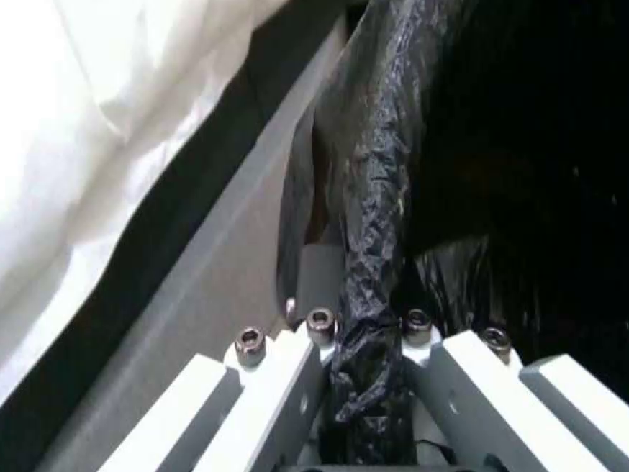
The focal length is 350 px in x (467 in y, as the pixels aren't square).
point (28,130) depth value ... 7.9 inches
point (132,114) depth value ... 11.0 inches
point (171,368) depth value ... 14.7 inches
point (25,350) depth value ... 8.5 inches
